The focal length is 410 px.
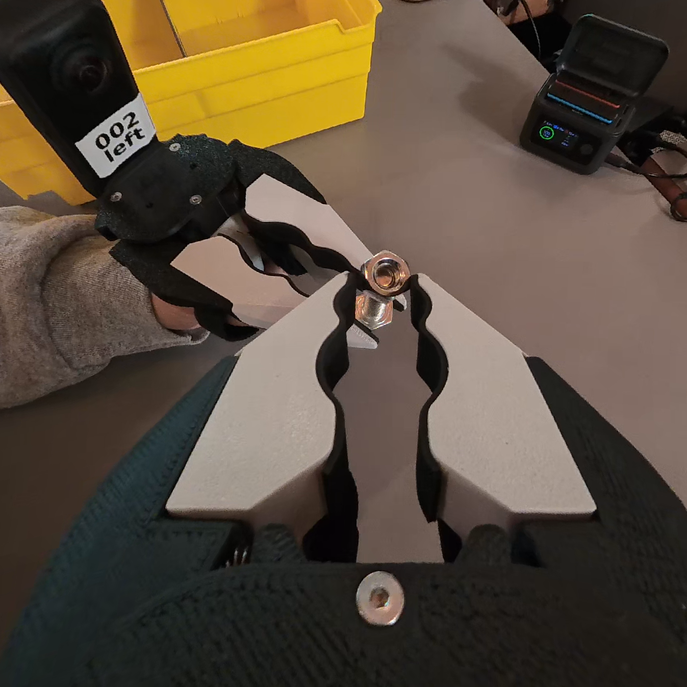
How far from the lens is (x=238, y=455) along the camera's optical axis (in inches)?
3.02

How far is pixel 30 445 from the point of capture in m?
0.299

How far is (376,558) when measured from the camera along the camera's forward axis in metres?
0.259

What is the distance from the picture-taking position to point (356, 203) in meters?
0.346

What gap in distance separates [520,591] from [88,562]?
0.193 feet

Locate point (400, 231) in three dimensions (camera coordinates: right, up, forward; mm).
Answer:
(51, 96, 333)

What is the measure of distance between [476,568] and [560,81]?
1.277ft

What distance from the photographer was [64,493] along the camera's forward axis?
0.287 meters

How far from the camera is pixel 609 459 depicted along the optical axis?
69 millimetres

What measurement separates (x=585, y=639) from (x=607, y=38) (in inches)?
16.11

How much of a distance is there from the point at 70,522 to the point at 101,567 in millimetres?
265

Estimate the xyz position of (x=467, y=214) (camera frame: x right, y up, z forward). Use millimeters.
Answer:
(109, 112, 334)

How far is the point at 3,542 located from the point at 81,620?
0.290m

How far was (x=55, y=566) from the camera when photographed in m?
0.065

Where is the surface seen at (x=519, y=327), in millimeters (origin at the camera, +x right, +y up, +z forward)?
(136, 14, 298)

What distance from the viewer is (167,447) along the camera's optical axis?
0.080m

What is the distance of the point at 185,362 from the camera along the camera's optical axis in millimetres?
310
